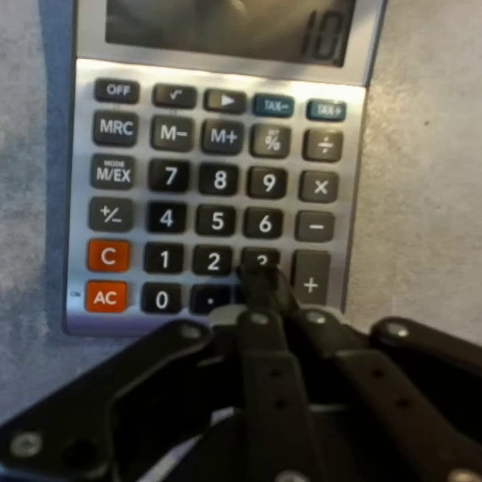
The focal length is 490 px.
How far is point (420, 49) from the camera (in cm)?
19.1
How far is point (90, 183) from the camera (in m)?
0.165
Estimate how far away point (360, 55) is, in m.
0.168
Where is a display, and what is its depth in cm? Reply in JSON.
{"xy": [229, 31], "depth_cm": 16.1}
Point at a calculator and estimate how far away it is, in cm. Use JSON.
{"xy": [199, 198], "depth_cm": 16.9}
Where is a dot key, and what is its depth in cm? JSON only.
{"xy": [211, 300], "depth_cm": 17.4}
